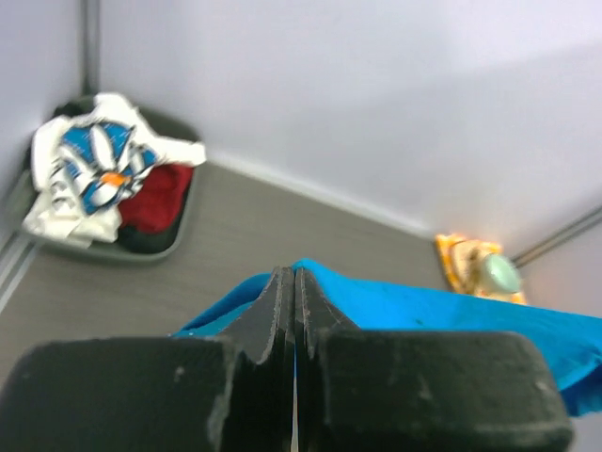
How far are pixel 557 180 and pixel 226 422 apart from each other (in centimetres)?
103.8

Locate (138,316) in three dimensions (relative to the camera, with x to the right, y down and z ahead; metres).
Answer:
(-0.261, 0.142, 0.587)

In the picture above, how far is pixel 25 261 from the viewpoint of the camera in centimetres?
56.6

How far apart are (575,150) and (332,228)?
554 millimetres

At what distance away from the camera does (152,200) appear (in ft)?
2.102

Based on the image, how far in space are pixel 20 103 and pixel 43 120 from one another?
0.293 feet

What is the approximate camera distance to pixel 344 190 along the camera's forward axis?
93.0cm

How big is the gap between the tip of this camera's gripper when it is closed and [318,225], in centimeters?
71.5

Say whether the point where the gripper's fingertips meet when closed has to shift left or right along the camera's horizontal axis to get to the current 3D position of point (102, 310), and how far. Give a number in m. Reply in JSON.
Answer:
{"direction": "left", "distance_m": 0.306}

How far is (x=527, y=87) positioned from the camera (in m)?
0.691

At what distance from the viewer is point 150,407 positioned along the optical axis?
30 mm

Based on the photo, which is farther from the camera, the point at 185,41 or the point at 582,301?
the point at 582,301

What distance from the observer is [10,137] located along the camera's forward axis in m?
0.533

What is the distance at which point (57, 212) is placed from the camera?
1.829 ft

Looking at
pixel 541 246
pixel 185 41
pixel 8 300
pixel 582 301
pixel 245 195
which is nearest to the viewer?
pixel 8 300

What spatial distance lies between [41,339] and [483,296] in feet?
3.063

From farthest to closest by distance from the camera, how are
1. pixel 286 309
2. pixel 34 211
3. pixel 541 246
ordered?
pixel 541 246 → pixel 34 211 → pixel 286 309

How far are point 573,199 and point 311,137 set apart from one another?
26.47 inches

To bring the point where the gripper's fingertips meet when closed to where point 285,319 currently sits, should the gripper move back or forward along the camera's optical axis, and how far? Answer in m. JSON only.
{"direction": "back", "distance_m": 0.060}

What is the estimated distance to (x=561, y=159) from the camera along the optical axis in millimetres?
816

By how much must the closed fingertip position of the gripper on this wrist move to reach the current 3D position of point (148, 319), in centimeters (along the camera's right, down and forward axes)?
(-24.4, 12.9, 44.1)

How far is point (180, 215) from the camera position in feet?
2.167

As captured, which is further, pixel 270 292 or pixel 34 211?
pixel 34 211

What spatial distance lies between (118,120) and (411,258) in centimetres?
71.4

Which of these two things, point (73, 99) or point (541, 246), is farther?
point (541, 246)

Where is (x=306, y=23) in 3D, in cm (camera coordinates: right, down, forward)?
(0.7, -35.0, 62.7)

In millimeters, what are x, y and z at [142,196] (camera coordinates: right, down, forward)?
(-275, -55, 636)
